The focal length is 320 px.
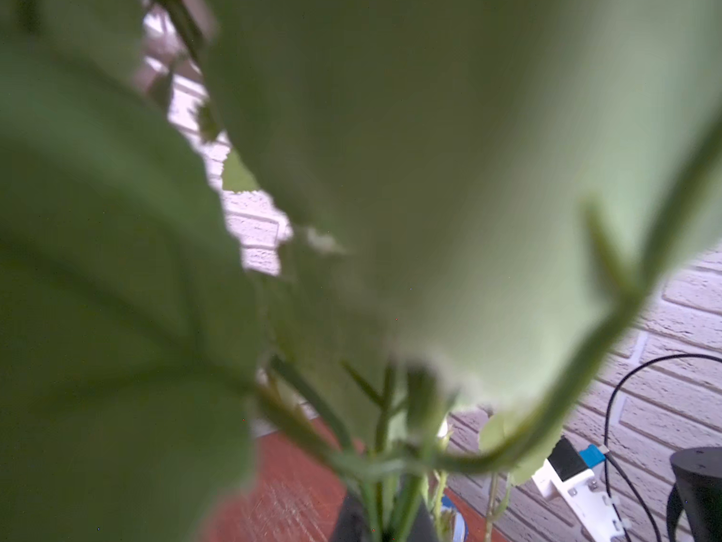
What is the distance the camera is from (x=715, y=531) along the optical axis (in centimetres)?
17.2

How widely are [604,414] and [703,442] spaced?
0.370 ft

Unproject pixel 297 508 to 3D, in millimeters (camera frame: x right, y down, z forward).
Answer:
(-95, 340, 488)

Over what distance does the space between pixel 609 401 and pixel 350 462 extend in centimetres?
56.3

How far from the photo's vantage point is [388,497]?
0.248ft

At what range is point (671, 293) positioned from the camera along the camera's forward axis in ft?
1.373

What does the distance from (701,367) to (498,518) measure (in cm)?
40.1

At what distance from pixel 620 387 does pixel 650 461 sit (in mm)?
103

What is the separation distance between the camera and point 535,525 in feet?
1.700

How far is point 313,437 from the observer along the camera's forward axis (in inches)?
3.49

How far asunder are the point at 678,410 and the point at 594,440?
123 millimetres

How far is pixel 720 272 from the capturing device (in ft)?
1.269

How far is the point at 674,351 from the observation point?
0.418 metres

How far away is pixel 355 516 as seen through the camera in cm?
6.8

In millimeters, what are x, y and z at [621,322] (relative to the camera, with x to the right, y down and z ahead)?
(64, 12, 73)

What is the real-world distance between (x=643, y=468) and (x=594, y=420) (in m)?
0.081

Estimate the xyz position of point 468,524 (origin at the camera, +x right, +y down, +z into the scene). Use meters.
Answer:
(0.188, 0.412, 0.530)

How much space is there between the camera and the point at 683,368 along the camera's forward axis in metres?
0.412

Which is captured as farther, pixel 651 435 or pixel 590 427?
pixel 590 427
